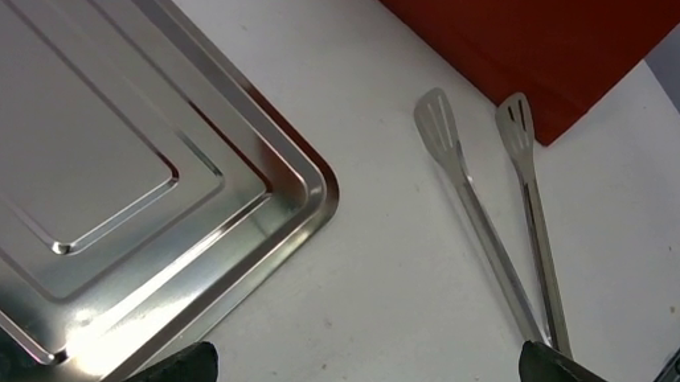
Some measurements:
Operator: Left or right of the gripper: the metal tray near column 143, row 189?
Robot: The metal tray near column 143, row 189? left.
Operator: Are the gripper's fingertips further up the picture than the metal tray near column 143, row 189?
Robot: No.
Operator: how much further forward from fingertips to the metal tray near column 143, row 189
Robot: Looks like 17.0 cm.
